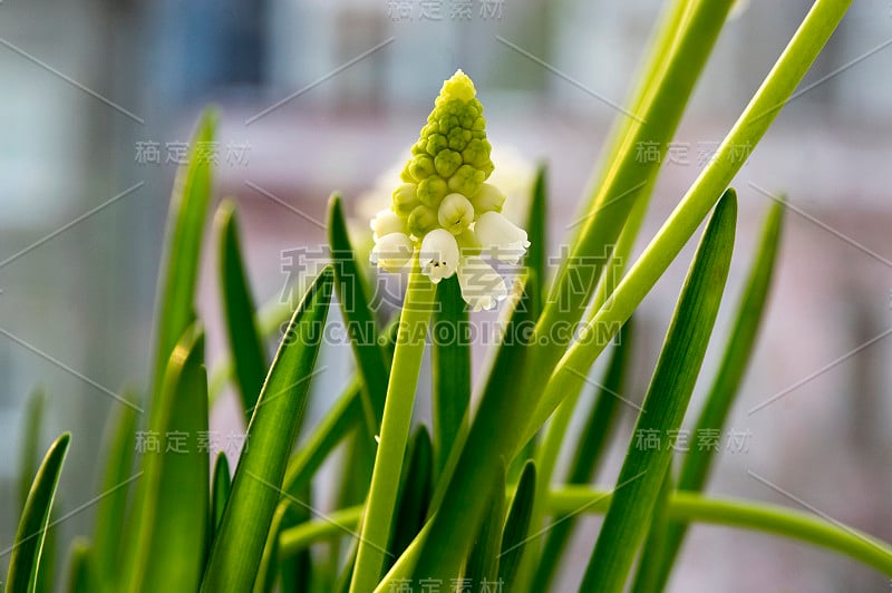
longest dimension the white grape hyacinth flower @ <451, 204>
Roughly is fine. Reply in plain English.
The real-world length of the white grape hyacinth flower @ <451, 204> comes to approximately 2 cm.
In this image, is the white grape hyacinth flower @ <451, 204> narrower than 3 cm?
Yep.
